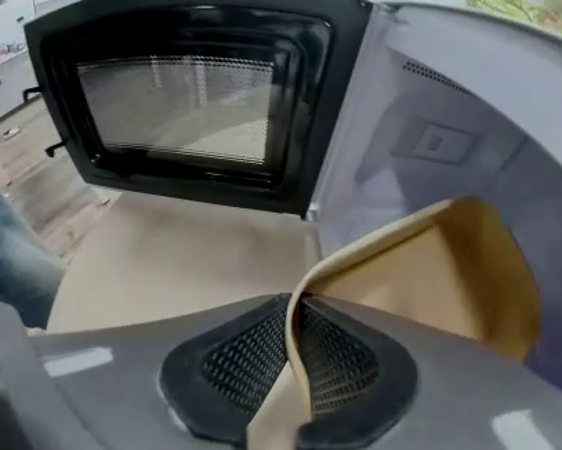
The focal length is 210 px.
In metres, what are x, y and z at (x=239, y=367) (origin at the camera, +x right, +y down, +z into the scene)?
(-0.018, 0.060, 0.080)

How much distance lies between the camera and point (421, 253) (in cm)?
13.1

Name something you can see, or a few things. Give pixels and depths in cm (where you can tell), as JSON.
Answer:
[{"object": "container", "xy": [467, 267], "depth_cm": 12.7}, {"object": "door", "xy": [192, 100]}]

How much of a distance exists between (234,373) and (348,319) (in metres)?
0.053

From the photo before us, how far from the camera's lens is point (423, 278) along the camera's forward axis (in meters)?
0.129

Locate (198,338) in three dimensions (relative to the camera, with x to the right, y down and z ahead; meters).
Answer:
(-0.030, 0.041, 0.070)

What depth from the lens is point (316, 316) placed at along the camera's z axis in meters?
0.098

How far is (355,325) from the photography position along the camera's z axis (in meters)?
0.081

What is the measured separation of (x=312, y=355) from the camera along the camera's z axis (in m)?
0.103

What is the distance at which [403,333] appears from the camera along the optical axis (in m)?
0.070

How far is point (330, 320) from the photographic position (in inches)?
3.46

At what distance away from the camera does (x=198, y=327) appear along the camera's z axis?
75 millimetres
